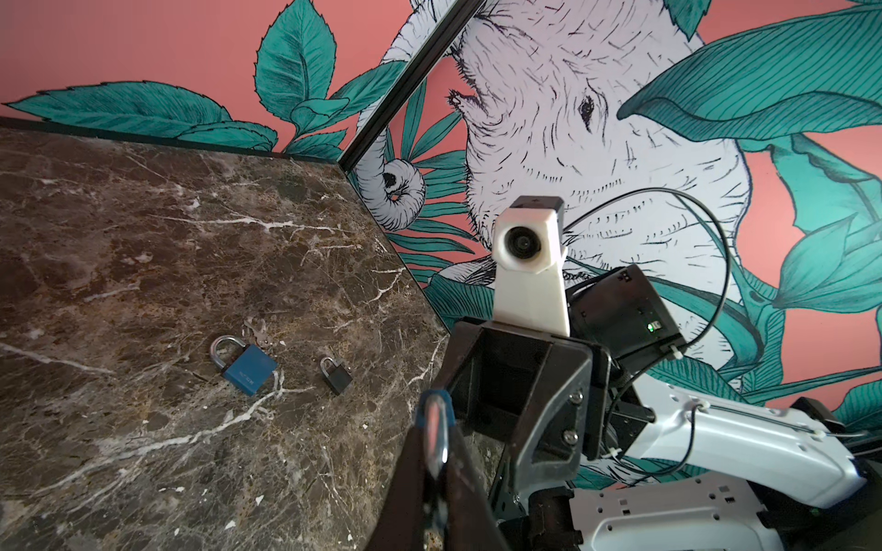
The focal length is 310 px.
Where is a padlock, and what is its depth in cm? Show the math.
Position in the image: (252, 368)
Opposite edges: (214, 340), (264, 381)
Size in pixels = sqrt((264 - 214)^2 + (381 - 340)^2) = 65 px
True size: about 7.4 cm
Depth = focal length * true size / size in pixels = 310 * 7.4 / 65 = 35.3 cm
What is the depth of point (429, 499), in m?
0.07
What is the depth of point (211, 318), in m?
0.37
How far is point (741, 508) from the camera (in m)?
0.32
